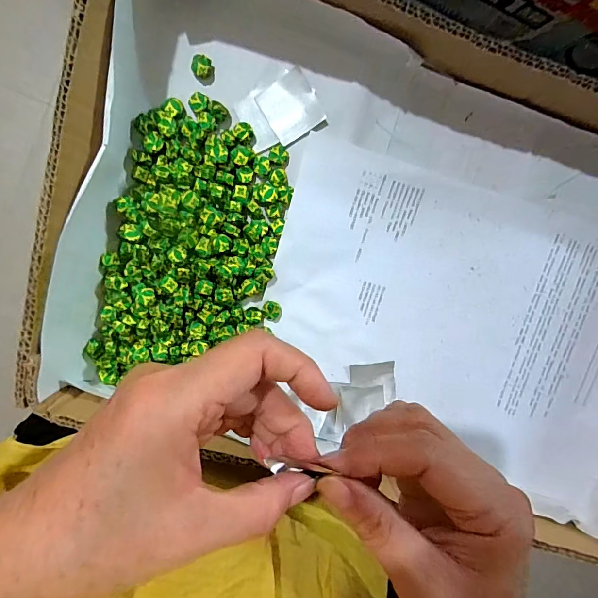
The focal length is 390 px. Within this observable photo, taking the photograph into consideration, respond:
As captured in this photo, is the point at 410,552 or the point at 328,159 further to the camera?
the point at 328,159

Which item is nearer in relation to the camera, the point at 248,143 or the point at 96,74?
the point at 96,74

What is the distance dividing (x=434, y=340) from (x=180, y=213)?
7.98 inches

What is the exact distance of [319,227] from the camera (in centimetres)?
26.7

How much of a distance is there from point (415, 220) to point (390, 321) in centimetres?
7.5

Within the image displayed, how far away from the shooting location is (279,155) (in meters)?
0.255

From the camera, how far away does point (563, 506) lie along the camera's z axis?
1.024 ft

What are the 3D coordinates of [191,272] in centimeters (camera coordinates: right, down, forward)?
(-7.0, -1.7, 25.2)

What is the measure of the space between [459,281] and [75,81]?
0.267 metres

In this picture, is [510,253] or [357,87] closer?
[357,87]

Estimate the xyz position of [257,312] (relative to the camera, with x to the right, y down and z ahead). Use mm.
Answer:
(-29, 9, 270)

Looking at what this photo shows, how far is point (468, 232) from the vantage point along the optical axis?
0.279 meters

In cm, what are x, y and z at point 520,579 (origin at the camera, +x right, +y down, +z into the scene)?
(8.4, 10.6, 14.6)

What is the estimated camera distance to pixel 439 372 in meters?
0.295

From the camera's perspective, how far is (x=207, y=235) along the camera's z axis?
25.1 cm

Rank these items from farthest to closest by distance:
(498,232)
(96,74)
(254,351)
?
(498,232) > (96,74) > (254,351)

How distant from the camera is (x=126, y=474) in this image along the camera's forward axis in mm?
123

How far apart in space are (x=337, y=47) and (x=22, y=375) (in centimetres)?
27.9

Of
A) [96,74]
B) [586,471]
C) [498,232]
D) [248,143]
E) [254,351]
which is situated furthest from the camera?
[586,471]

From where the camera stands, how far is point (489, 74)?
0.245m

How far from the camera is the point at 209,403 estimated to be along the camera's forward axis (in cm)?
13.2

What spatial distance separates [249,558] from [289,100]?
0.844 ft

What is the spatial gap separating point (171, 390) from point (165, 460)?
0.076 feet
